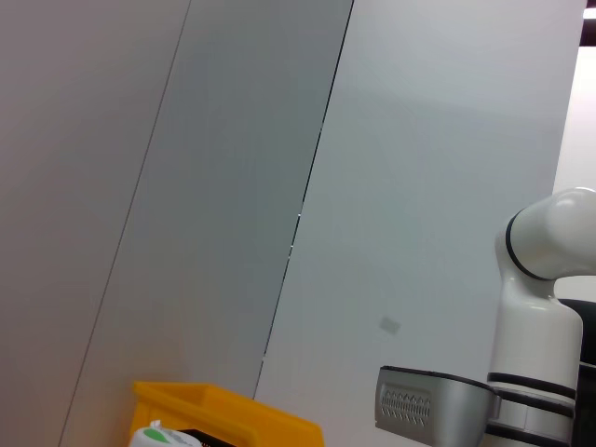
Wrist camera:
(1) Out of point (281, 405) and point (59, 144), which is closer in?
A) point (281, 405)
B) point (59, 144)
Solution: B
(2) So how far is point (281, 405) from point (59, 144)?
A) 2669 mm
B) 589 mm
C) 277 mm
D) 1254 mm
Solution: B
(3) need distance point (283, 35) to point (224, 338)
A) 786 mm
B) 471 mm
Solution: B
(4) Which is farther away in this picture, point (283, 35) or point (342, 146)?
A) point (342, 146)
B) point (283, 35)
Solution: A
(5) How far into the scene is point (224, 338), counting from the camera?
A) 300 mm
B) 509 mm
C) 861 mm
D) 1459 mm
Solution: C
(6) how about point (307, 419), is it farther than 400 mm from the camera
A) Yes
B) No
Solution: A
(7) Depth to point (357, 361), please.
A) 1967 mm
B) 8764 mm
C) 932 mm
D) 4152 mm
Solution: C
